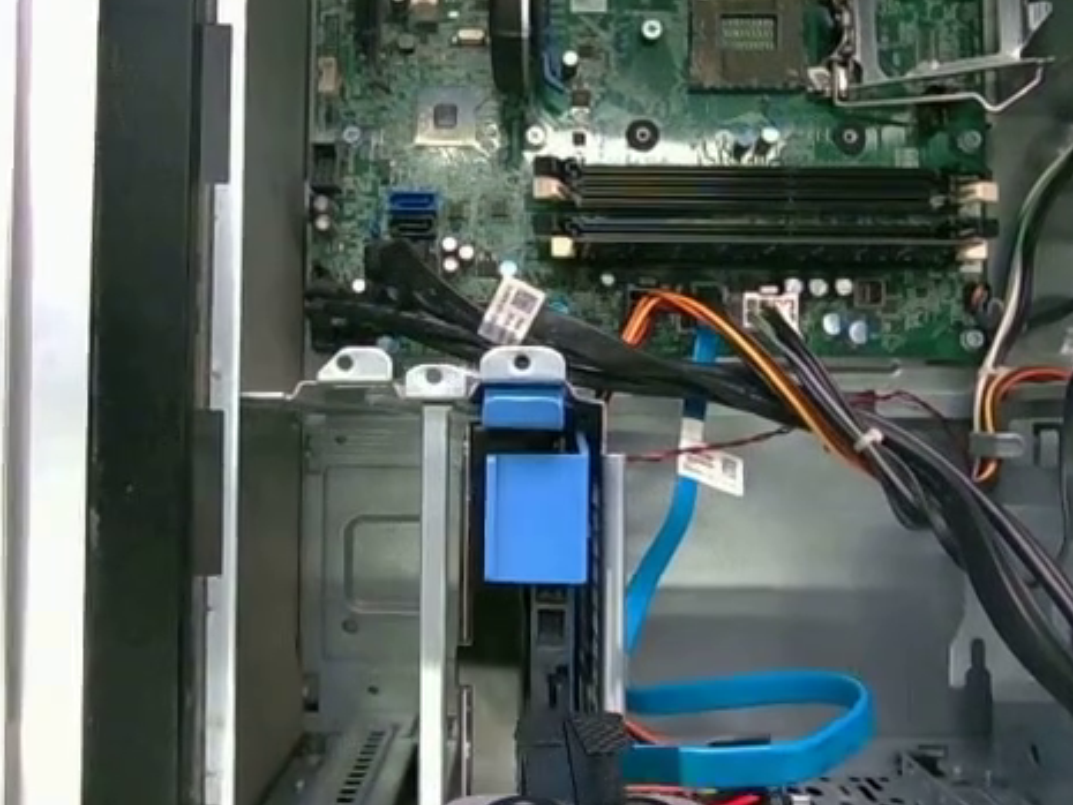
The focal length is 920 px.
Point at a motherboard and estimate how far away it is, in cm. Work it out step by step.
Location: (582, 33)
Edges: (314, 99), (933, 99)
Span in the image = 933 - 314 = 619 px
Real span ~ 21.9 cm
Distance = focal length * real span / span in the image = 920 * 21.9 / 619 = 32.5 cm
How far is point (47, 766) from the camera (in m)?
0.343
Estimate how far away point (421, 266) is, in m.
0.271
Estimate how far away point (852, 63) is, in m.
0.327
